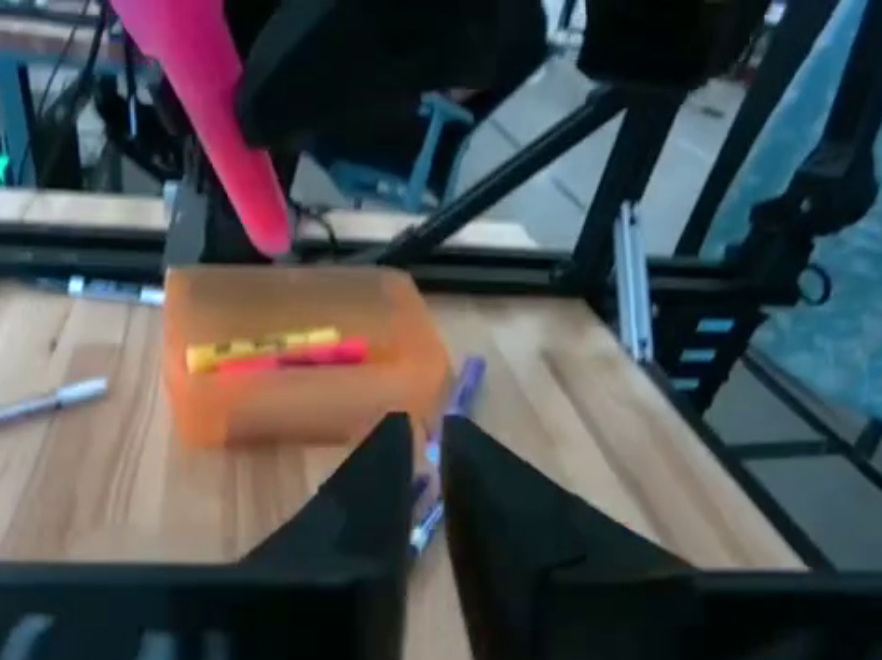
**How far is the yellow marker from the end effector fingertips, in meters?**
Approx. 0.372m

